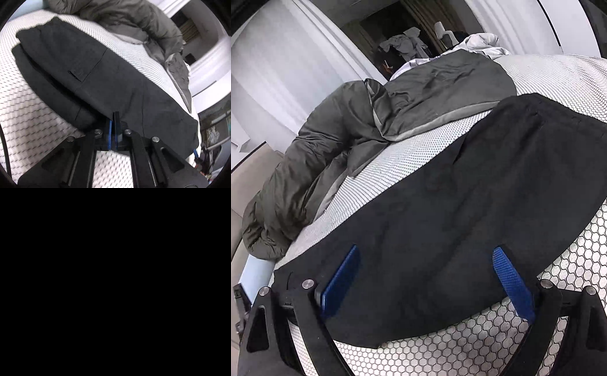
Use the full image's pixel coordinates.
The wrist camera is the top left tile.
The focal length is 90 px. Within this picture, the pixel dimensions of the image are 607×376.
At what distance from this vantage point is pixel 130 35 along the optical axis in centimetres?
41.9

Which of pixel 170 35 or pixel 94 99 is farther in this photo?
pixel 170 35

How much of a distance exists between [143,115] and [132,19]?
48.8 cm

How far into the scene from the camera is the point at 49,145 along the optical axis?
0.286ft

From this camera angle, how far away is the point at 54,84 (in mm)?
123

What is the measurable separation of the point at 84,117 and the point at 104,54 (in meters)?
0.17

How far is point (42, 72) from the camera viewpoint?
4.59 inches

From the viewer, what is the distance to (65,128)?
0.12 metres

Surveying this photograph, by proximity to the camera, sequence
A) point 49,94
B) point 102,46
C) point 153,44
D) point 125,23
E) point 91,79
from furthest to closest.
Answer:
point 153,44 → point 125,23 → point 102,46 → point 91,79 → point 49,94

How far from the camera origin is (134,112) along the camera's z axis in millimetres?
192

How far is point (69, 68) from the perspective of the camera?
149 mm

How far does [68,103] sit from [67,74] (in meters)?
0.05

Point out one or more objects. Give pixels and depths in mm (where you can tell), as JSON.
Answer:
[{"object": "white honeycomb-patterned bed", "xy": [29, 116]}, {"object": "crumpled dark grey duvet", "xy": [130, 18], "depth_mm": 358}]

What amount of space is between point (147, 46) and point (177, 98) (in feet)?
1.29

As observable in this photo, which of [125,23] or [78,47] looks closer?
[78,47]

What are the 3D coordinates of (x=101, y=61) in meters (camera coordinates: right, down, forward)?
(-0.029, -0.075, 0.205)

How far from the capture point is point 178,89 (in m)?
0.50

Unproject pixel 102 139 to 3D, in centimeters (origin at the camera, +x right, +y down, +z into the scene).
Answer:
(-1.0, 4.3, 7.4)
